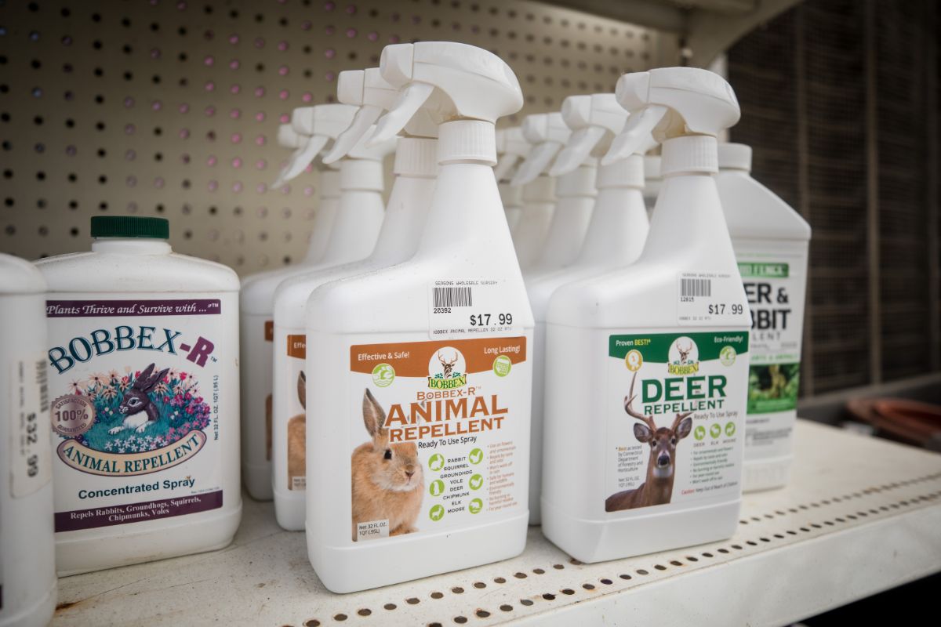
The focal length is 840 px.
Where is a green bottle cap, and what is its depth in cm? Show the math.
Pixel: (130, 226)
Edge pixels: (91, 225), (169, 229)
Size in the image = √((169 − 91)² + (229 − 225)²) = 78 px
Physical size ≈ 4.0 cm
Distance = focal length × physical size ÷ size in the image = 840 × 4.0 ÷ 78 = 43.1 cm
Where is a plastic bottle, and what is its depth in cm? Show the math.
Pixel: (427, 361)
Edge pixels: (397, 579), (465, 45)
Size in the image = √((465 − 397)² + (579 − 45)²) = 538 px
Physical size ≈ 27.2 cm
Distance = focal length × physical size ÷ size in the image = 840 × 27.2 ÷ 538 = 42.5 cm
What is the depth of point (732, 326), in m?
0.476
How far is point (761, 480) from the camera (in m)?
0.562
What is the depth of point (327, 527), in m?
0.414
